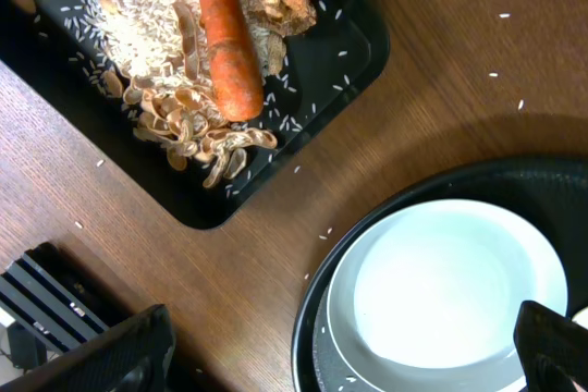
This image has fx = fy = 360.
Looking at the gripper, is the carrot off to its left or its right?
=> Left
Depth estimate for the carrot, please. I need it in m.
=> Approx. 0.219m
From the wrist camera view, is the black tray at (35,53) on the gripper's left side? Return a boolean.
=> True
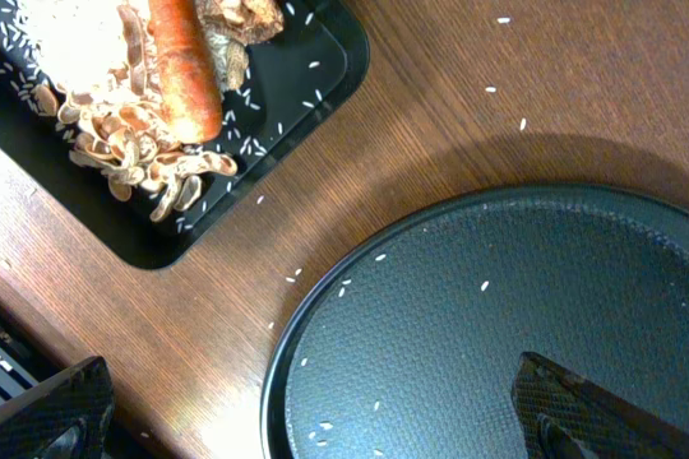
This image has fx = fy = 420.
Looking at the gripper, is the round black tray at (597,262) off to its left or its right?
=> Right
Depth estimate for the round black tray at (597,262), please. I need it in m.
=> Approx. 0.270m
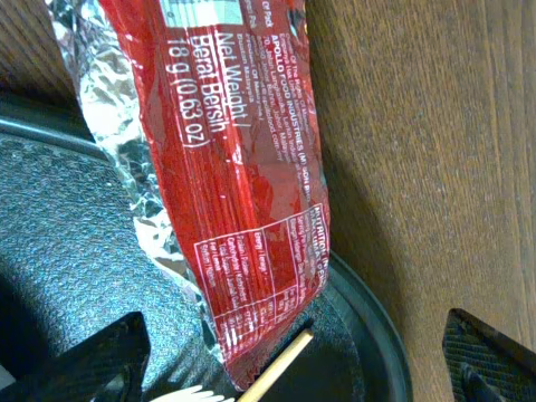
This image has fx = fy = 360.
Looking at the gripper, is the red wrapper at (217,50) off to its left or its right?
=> Left
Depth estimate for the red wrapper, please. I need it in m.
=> Approx. 0.077m
